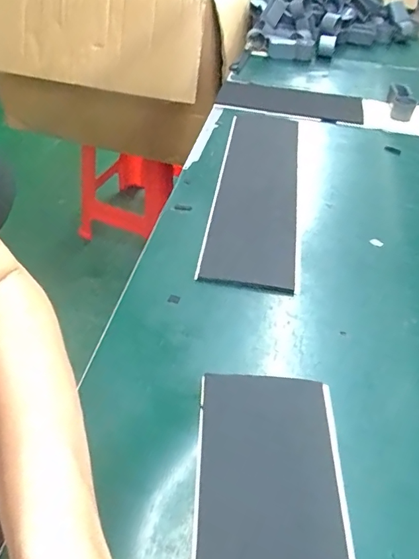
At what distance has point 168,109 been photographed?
1072 millimetres

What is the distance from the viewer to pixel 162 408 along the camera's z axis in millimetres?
392

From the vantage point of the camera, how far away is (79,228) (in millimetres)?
1801

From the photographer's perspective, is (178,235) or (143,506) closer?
(143,506)

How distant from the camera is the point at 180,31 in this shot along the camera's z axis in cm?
101.1

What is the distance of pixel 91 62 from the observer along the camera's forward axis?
3.516 ft

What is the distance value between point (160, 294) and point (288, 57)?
0.776m

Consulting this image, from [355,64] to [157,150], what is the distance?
498mm

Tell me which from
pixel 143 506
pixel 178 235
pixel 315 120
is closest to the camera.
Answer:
pixel 143 506

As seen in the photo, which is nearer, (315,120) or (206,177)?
(206,177)

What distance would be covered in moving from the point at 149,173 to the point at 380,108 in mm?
899

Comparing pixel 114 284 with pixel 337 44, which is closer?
pixel 337 44

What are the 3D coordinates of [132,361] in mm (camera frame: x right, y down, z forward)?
(-69, 74, 426)

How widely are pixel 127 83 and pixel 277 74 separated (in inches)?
13.61

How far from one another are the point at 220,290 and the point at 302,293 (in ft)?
0.290

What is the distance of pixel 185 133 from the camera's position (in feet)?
3.585

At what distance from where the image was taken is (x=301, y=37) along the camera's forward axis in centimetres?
104.0

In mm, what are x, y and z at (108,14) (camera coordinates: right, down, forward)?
(-230, -605, 1048)

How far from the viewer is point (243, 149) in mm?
715

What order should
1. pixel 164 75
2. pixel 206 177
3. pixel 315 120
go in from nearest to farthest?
pixel 206 177 < pixel 315 120 < pixel 164 75

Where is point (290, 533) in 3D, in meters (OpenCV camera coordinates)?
(0.056, 0.173, 0.323)

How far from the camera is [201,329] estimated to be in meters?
0.454

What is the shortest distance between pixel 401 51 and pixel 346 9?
183mm
